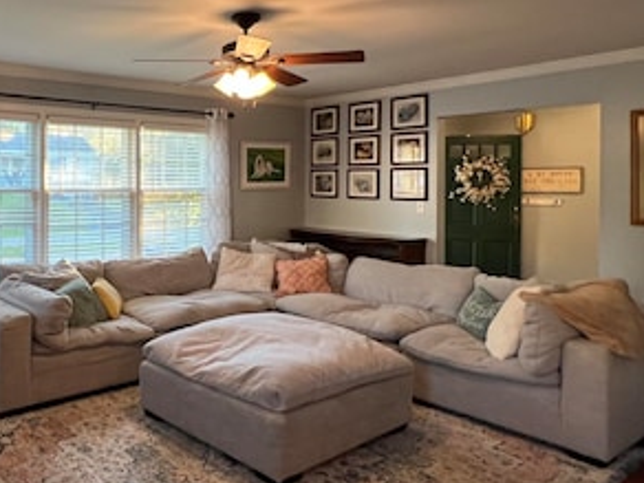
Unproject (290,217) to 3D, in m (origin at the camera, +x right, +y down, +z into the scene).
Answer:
(-0.45, -0.30, 6.74)

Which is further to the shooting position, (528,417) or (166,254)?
(166,254)

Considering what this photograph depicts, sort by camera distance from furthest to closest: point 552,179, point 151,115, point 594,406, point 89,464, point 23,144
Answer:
point 552,179, point 151,115, point 23,144, point 594,406, point 89,464

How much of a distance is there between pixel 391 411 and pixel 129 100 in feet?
11.2

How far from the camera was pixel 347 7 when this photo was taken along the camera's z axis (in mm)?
3143

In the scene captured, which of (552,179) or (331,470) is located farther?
(552,179)

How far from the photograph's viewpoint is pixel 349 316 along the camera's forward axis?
14.3ft

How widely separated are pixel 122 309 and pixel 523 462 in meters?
2.61

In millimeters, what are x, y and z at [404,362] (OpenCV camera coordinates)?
(382, 646, 3467)

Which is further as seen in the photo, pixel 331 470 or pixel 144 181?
pixel 144 181

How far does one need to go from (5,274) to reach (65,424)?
1.43 meters

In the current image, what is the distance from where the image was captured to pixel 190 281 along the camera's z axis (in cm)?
499

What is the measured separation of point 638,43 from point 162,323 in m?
3.78

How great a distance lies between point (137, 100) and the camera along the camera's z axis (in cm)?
505

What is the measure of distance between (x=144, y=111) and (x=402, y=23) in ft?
8.54

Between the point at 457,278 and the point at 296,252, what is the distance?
1412mm

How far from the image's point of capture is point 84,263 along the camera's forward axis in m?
4.32

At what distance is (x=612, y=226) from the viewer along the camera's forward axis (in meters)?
4.94

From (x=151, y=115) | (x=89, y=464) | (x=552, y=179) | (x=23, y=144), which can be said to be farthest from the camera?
(x=552, y=179)

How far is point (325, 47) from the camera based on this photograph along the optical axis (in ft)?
13.3

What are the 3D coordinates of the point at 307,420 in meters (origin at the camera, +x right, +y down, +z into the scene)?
(-0.11, 0.82, 2.86)

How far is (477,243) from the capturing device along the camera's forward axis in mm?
6561

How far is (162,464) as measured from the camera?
286 cm
